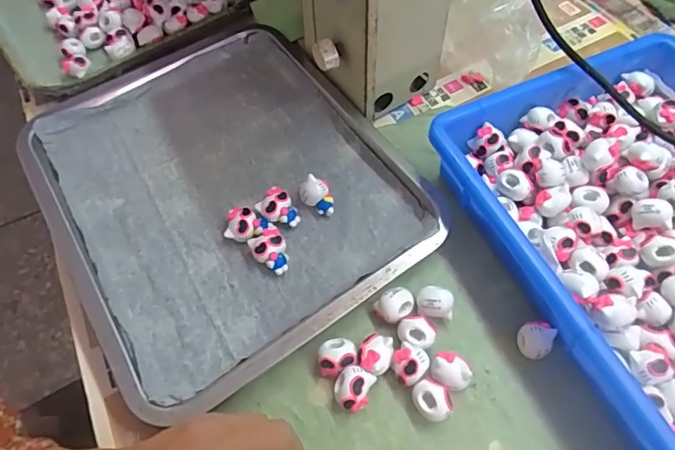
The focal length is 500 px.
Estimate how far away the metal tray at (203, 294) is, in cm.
42.1
